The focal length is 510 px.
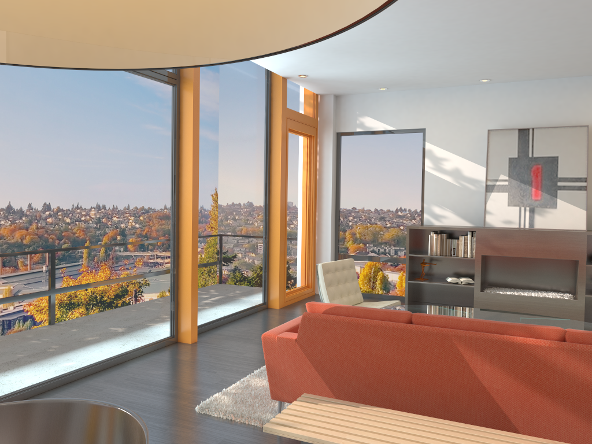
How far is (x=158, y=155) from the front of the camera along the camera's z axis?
499 cm

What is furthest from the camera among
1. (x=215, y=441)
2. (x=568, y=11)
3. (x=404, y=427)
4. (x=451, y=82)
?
(x=451, y=82)

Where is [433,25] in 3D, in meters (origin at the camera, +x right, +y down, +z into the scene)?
(1.30, -1.81, 4.84)

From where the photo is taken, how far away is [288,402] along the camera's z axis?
326 centimetres

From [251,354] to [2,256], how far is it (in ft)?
7.67

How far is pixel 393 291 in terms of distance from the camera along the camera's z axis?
7.85m

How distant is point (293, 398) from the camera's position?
323 centimetres

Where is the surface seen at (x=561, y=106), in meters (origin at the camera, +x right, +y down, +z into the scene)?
(3.50, -1.46, 6.75)

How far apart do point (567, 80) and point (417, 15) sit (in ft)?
10.7

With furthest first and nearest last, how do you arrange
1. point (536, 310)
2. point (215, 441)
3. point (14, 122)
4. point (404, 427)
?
point (536, 310)
point (14, 122)
point (215, 441)
point (404, 427)

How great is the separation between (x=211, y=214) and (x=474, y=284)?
3480 millimetres

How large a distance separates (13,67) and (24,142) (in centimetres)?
52

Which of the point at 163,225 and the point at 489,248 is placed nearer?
the point at 163,225

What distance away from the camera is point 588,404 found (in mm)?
2478

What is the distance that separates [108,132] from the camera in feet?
14.5

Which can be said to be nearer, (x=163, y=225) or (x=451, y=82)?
(x=163, y=225)

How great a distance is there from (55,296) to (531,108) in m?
6.19

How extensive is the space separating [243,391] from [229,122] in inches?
132

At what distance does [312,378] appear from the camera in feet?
10.3

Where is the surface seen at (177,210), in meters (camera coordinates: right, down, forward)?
(-1.21, -0.07, 5.23)

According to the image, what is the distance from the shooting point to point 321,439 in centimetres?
240

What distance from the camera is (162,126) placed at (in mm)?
5042

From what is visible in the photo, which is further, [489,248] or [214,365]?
[489,248]
